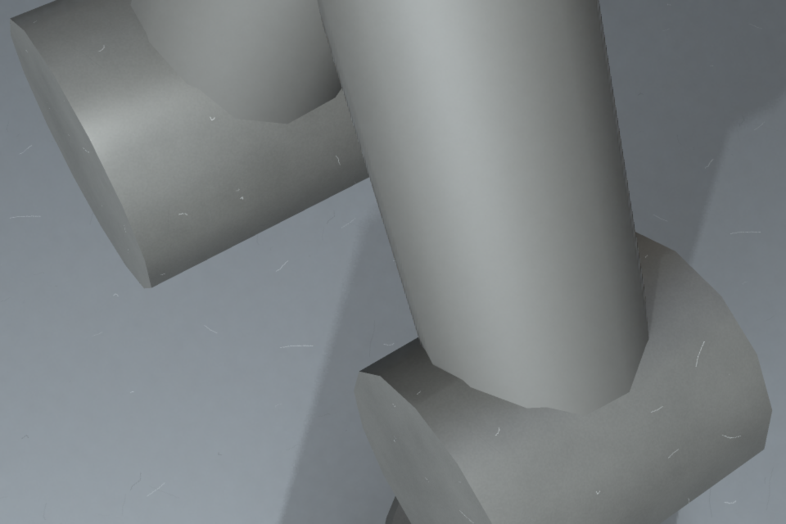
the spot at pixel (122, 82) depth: 33 centimeters
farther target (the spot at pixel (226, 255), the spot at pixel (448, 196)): The spot at pixel (226, 255)
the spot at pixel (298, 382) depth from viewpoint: 62 centimeters
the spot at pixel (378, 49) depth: 28 centimeters
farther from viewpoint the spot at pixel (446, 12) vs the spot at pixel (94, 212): The spot at pixel (94, 212)
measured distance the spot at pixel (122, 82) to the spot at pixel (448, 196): 11 centimeters
